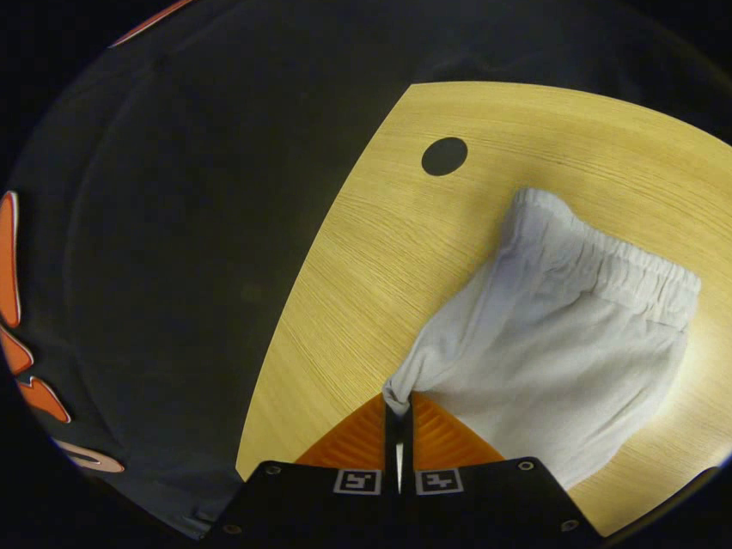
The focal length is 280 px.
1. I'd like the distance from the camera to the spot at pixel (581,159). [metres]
0.162 metres
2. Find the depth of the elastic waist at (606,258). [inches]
5.3 inches
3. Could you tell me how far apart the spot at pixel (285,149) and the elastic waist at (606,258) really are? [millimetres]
334 millimetres
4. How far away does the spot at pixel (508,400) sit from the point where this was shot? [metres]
0.152 metres
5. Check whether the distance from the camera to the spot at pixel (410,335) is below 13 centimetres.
no
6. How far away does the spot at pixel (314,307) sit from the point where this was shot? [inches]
14.0 inches
